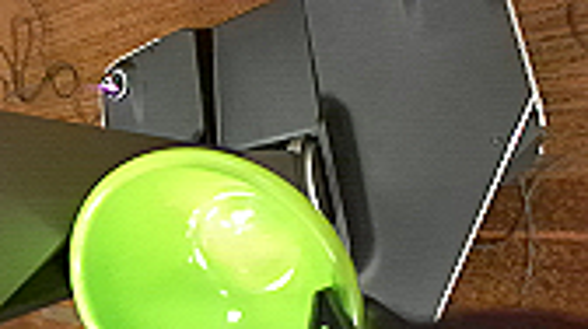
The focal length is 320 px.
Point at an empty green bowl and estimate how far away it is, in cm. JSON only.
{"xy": [215, 246], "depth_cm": 15.7}
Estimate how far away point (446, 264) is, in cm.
34.0
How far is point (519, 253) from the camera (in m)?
0.55
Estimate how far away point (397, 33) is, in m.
0.39
